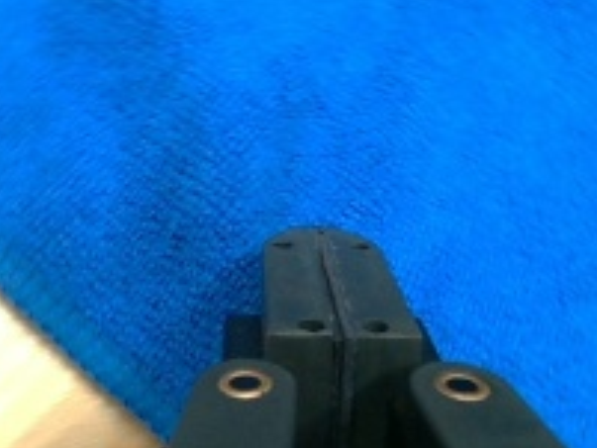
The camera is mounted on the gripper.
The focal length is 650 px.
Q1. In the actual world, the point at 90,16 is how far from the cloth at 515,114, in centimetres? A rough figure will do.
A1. 11

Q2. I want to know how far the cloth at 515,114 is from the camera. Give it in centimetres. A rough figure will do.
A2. 17

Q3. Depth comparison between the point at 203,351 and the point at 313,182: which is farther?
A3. point at 313,182

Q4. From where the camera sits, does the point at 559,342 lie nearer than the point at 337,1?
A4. yes

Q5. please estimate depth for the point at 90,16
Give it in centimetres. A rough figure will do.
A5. 13

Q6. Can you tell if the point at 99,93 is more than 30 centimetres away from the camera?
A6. no

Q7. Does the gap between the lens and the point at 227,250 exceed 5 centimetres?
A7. yes

